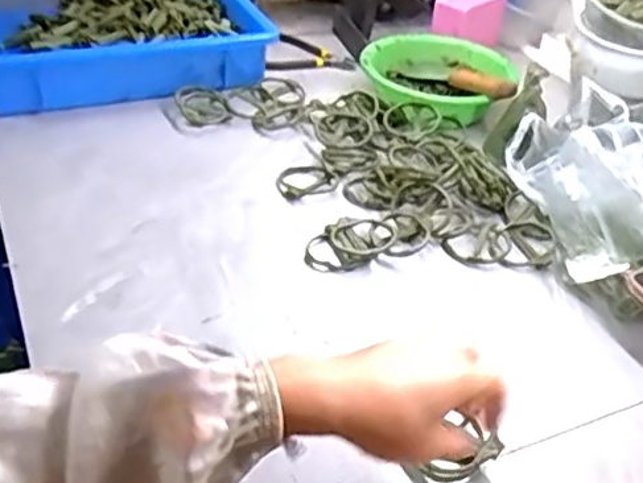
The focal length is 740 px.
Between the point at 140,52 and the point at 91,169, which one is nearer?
the point at 91,169

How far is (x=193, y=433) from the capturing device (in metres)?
0.33

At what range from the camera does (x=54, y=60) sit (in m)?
0.89

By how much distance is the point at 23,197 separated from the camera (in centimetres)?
80.1

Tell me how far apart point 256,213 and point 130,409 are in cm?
47.7

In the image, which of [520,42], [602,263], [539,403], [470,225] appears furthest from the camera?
[520,42]

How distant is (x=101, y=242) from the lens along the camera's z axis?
72.1 centimetres

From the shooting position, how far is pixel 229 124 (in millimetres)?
937

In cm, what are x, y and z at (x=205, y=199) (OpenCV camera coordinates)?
(-12.2, -4.3, 79.1)

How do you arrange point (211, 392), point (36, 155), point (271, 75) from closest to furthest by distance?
1. point (211, 392)
2. point (36, 155)
3. point (271, 75)

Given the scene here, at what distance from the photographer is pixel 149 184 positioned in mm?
793

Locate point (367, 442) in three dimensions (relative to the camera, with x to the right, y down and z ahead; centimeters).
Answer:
(2.5, 10.7, 38.3)

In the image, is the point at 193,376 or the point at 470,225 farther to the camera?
the point at 470,225

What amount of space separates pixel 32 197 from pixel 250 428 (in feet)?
1.76

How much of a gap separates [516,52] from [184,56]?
0.54m

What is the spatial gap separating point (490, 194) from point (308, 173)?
0.21 meters

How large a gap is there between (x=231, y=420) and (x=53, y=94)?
700mm

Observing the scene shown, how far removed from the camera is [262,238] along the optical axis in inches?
29.81

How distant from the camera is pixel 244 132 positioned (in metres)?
0.93

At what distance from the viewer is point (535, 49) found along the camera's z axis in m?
1.18

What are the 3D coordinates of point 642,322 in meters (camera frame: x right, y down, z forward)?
(0.307, 0.078, 0.685)

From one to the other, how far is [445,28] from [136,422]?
91.6cm

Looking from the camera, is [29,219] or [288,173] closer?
[29,219]
